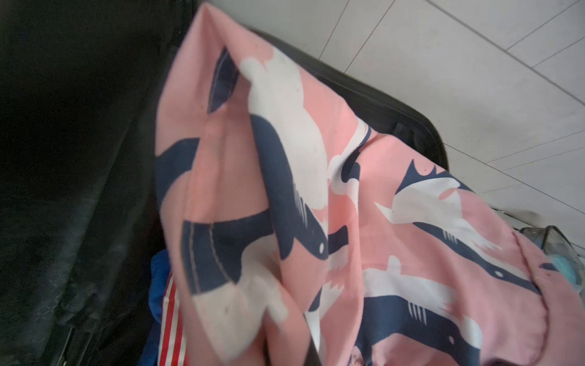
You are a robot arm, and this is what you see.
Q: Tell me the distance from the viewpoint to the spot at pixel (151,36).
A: 17.8 centimeters
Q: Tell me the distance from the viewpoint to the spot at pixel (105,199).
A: 15.7 centimeters
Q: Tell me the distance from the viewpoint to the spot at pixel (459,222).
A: 18.2 centimeters
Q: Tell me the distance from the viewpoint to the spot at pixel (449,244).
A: 16.6 centimeters
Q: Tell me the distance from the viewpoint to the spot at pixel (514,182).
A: 39.7 centimeters
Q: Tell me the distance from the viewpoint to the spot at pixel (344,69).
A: 29.1 centimeters
